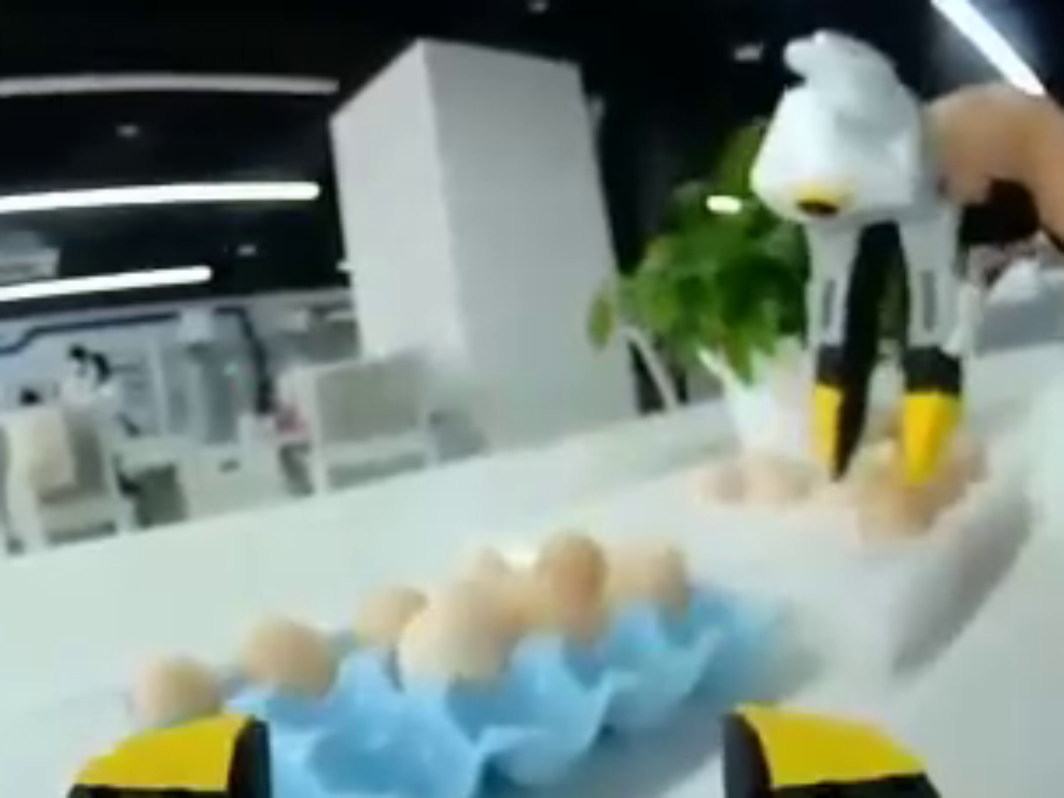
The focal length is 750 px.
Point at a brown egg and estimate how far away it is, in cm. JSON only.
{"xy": [456, 642], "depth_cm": 24.8}
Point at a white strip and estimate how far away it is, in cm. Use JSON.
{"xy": [183, 274], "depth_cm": 515.9}
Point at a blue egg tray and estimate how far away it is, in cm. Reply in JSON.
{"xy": [376, 757], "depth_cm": 20.8}
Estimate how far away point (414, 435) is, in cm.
284.6
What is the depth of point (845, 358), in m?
0.34
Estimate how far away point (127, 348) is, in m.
5.09
